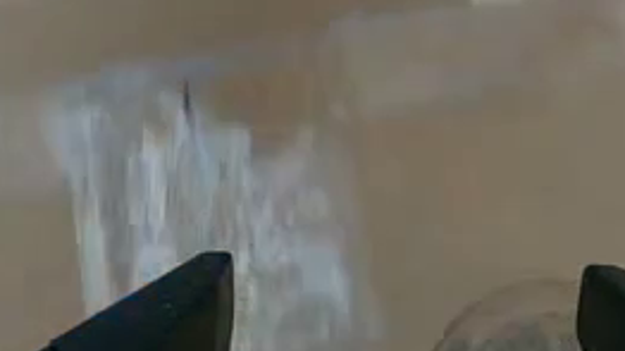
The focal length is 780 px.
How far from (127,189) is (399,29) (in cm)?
11.4

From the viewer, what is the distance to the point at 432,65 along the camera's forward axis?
0.280m

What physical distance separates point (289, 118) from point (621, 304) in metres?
0.192

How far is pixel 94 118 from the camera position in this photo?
280 mm

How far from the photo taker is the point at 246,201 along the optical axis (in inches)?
10.26

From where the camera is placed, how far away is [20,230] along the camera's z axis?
26.4cm

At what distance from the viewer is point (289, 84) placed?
0.280m

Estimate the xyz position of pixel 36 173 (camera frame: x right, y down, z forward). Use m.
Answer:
(-0.096, -0.001, 0.272)

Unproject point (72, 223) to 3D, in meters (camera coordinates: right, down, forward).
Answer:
(-0.081, 0.016, 0.263)

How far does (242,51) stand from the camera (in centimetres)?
28.7

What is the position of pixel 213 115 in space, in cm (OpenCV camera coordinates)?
(-3.5, -2.1, 27.7)

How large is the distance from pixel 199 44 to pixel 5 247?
9.9 cm

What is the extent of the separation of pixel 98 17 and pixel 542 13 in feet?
0.552

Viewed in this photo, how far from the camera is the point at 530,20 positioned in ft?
0.932

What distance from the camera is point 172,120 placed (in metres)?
0.277

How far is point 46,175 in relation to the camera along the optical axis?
271mm

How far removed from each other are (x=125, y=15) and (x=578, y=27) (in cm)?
17.1
